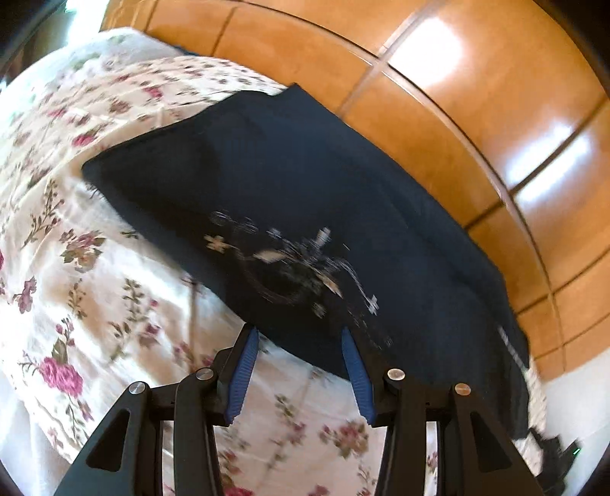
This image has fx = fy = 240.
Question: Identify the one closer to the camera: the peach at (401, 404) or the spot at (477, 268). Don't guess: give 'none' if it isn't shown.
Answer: none

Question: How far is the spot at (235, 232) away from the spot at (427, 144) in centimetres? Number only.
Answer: 44.3

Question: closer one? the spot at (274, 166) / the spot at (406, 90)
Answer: spot at (274, 166)

